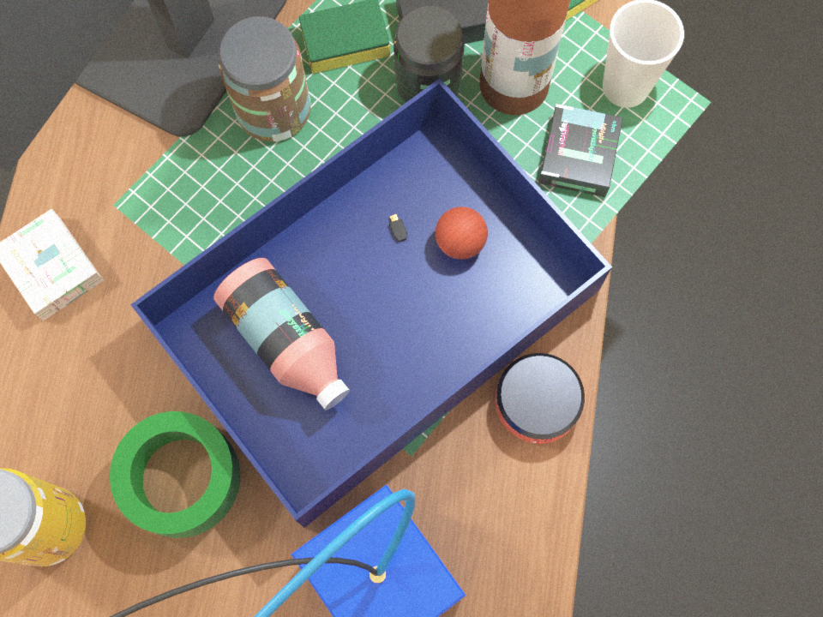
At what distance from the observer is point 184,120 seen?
3.715 feet

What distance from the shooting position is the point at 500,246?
1.096 metres

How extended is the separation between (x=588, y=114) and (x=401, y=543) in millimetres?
492

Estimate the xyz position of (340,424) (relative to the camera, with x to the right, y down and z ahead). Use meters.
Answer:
(-0.070, 0.115, 1.044)

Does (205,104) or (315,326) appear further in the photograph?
(205,104)

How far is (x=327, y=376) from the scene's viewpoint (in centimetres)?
101.0

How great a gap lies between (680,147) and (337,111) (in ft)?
3.097

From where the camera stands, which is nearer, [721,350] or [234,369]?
[234,369]

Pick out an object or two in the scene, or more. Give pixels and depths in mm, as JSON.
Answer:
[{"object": "plug", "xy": [398, 228], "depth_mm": 1096}, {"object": "jar", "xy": [265, 78], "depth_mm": 1016}]

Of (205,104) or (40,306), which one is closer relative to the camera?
(40,306)

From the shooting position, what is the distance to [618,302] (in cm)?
181.7

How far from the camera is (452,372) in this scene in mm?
1058

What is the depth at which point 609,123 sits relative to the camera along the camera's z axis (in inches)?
43.66

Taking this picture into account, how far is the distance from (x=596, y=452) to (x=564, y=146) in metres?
0.774

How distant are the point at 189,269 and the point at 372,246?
7.51 inches

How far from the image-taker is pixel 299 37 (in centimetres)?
117.1

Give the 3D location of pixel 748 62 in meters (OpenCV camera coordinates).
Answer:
(0.620, -0.451, 1.947)

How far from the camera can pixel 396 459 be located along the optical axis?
40.83 inches
